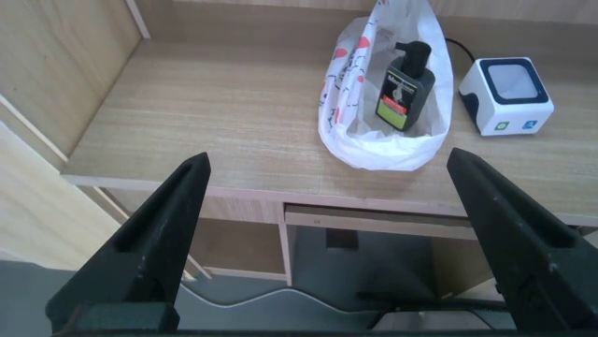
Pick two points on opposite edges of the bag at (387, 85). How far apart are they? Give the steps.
Real size ≈ 17.4 cm
Endpoints: (324, 85), (452, 85)
Size in pixels = 452 − 324 = 128 px
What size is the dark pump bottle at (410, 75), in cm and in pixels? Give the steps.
Real size ≈ 12.6 cm
Endpoints: (392, 126), (422, 42)
Size in pixels = √((422 − 392)² + (126 − 42)²) = 89 px
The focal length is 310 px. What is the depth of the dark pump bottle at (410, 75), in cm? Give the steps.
Depth = focal length × real size / size in pixels = 310 × 12.6 / 89 = 43.9 cm
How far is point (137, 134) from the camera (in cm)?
46.0
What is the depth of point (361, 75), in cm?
44.6
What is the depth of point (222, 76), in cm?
53.5
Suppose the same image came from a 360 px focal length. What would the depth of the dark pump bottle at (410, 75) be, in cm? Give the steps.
Depth = focal length × real size / size in pixels = 360 × 12.6 / 89 = 51.0 cm
